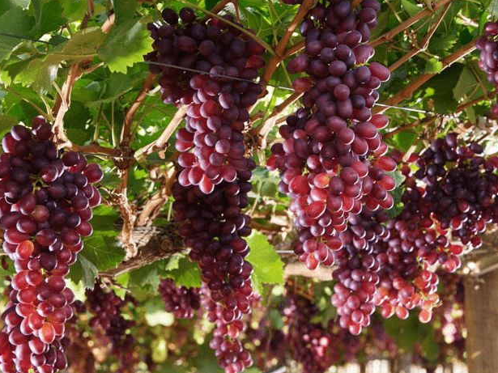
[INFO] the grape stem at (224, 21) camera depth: 1026 mm
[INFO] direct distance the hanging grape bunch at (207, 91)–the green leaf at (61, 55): 167 mm
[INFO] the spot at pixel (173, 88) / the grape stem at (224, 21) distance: 99 mm
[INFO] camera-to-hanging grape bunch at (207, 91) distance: 1004 mm
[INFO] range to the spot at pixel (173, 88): 1041 mm
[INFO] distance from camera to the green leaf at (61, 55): 959 mm
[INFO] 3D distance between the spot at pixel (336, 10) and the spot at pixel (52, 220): 398 mm
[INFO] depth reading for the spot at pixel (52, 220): 1005 mm
